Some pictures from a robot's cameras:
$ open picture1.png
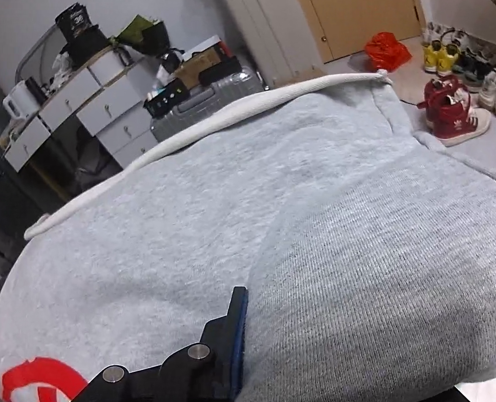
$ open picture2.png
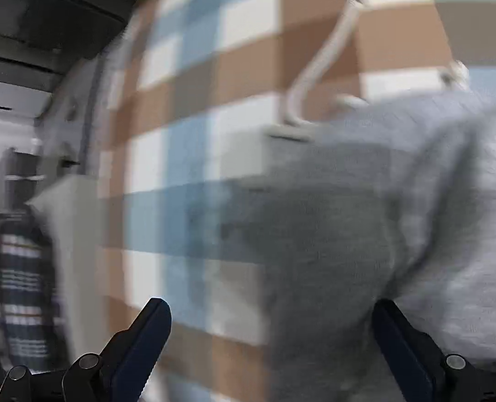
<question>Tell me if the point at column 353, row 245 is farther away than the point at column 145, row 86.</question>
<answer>no</answer>
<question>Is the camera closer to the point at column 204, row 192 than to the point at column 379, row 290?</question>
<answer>no</answer>
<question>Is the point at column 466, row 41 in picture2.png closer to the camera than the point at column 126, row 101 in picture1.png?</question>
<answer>yes</answer>
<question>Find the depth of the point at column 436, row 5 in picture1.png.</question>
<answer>100.4cm</answer>
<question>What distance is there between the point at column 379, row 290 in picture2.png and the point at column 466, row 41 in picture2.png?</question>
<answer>16.0cm</answer>
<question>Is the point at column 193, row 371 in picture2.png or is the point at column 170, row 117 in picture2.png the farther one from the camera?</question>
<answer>the point at column 170, row 117 in picture2.png</answer>
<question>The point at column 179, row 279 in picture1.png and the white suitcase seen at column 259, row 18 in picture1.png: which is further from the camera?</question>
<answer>the white suitcase seen at column 259, row 18 in picture1.png</answer>
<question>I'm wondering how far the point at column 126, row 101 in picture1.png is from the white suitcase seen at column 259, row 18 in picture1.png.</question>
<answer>65.2cm</answer>
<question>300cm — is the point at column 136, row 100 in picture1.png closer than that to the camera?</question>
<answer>yes</answer>
